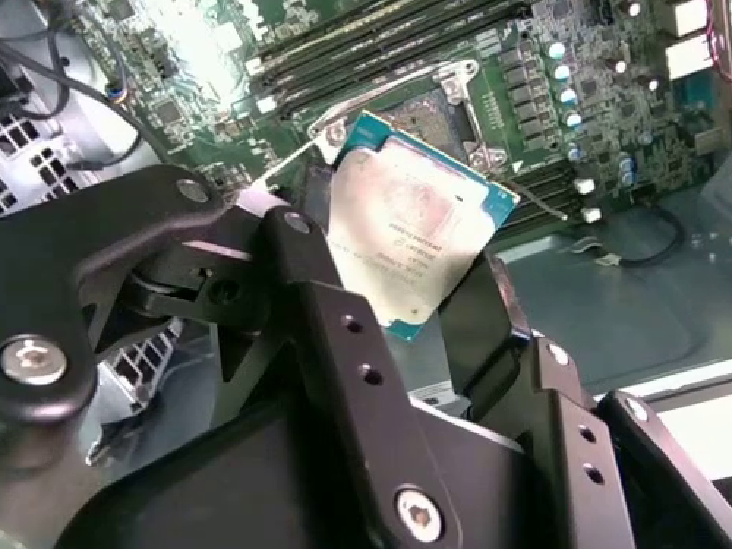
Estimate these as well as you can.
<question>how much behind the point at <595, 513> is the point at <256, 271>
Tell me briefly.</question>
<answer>Estimated 2.8 centimeters.</answer>
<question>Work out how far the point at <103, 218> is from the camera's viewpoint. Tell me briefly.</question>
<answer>9.0 centimeters from the camera.</answer>
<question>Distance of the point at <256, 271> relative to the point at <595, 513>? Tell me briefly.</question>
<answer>My estimate is 6.8 centimeters.</answer>
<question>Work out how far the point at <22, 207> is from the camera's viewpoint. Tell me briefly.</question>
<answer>The camera is 31.7 centimeters from the point at <22, 207>.</answer>
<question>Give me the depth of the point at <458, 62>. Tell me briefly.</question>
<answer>31.8 centimeters from the camera.</answer>
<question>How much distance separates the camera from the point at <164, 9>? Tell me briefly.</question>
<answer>That's 30.7 centimeters.</answer>
